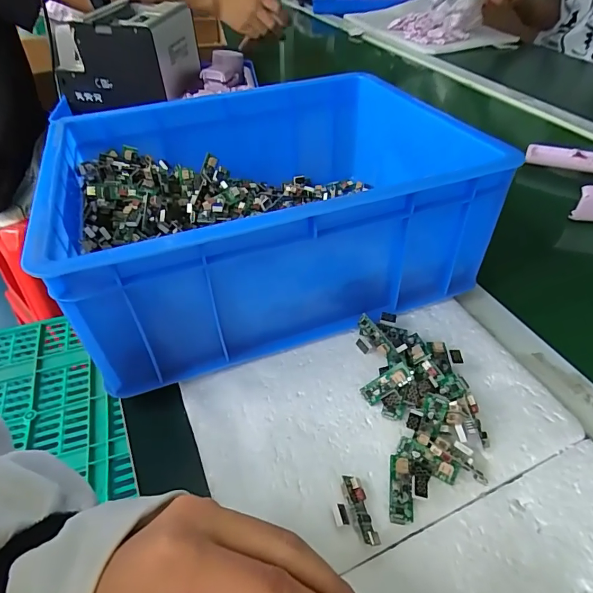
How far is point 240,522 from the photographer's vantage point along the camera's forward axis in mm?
192

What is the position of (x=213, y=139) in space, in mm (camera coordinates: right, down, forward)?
(-89, -168, 442)

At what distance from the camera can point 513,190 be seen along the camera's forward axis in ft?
1.992

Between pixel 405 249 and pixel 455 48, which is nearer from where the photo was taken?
pixel 405 249

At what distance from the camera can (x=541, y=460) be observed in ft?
0.895

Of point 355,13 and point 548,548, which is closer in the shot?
point 548,548

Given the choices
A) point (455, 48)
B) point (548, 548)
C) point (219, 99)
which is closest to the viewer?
point (548, 548)

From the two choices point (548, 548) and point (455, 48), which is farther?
point (455, 48)

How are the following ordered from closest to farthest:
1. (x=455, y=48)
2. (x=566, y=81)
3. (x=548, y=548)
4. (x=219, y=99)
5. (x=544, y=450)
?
(x=548, y=548)
(x=544, y=450)
(x=219, y=99)
(x=455, y=48)
(x=566, y=81)

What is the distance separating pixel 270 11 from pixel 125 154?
600 mm

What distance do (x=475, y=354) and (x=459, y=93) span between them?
0.921 metres

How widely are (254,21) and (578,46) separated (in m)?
0.824

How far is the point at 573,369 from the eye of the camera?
13.15 inches

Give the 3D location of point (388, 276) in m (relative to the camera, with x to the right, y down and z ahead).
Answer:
(0.075, -0.017, 0.337)

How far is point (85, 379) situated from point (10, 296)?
65.1 centimetres

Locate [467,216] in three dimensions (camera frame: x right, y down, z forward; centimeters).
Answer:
(13.1, -6.1, 31.4)

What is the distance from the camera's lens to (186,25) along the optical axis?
23.77 inches

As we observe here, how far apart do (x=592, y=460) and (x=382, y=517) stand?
14.8 centimetres

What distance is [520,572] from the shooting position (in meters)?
0.229

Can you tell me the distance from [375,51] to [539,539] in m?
1.264

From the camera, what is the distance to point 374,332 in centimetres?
33.0

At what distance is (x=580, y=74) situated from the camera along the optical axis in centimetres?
105.5

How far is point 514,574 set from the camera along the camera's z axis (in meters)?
0.229
